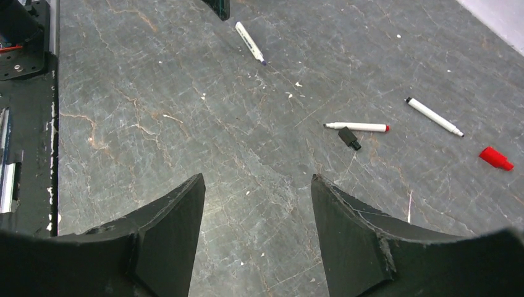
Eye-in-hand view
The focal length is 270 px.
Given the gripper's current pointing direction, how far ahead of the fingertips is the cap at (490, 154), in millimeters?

around 120 mm

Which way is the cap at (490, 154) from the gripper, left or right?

right

